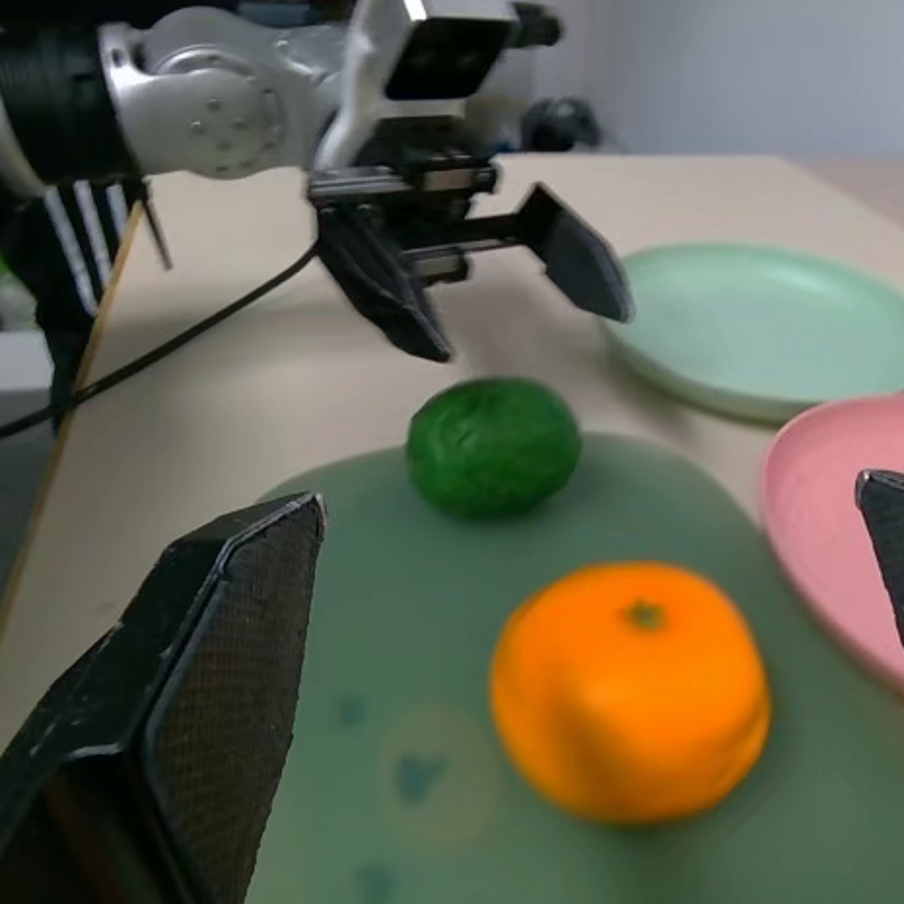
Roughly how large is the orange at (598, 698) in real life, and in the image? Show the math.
True span ~ 7.0 cm
Endpoints: (494, 720), (763, 666)
Apparent span = sqrt((763 - 494)**2 + (720 - 666)**2) = 274 px
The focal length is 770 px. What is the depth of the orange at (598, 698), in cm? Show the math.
Distance from the camera = focal length * true span / apparent span = 770 * 7.0 / 274 = 19.7 cm
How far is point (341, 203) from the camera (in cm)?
27.1
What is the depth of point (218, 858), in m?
0.066
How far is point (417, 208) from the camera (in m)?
0.297
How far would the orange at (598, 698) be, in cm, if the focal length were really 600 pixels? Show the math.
Distance from the camera = focal length * true span / apparent span = 600 * 7.0 / 274 = 15.3 cm
